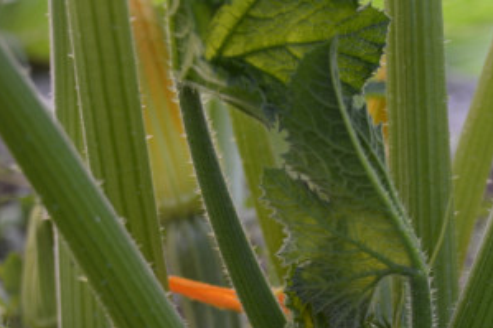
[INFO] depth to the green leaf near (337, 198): 0.560 metres
